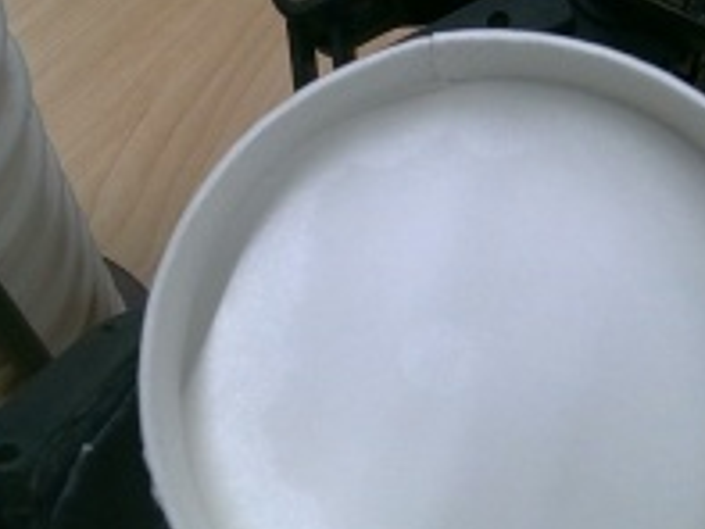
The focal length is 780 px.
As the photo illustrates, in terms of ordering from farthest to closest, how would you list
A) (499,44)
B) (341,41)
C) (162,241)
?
(162,241) → (341,41) → (499,44)

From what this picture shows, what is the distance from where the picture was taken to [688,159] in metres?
0.07

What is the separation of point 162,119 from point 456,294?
23.7cm

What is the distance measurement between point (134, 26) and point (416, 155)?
272 mm

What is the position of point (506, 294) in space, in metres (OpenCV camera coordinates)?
(0.015, 0.003, 0.076)

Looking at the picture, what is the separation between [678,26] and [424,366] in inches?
2.59

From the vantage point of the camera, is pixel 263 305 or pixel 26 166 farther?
pixel 26 166

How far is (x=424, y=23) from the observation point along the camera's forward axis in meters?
0.13

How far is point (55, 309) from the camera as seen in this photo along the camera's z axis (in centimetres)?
16.1

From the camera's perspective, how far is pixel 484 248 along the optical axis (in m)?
0.08

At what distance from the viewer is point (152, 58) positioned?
0.31 meters

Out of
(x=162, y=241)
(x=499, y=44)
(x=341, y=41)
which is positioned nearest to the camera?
(x=499, y=44)

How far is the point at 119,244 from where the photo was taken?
0.853ft

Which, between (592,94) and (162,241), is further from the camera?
(162,241)

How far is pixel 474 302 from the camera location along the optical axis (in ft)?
0.25

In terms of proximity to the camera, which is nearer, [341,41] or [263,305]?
[263,305]

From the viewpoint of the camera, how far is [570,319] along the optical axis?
7.5cm

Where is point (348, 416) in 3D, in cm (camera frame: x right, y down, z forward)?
(0.0, 1.5, 7.8)

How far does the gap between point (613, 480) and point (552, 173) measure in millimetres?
31

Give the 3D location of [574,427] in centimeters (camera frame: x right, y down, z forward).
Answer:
(2.2, 1.6, 7.5)

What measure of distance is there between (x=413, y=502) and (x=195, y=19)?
0.29 meters

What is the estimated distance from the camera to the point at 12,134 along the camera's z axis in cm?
13.5
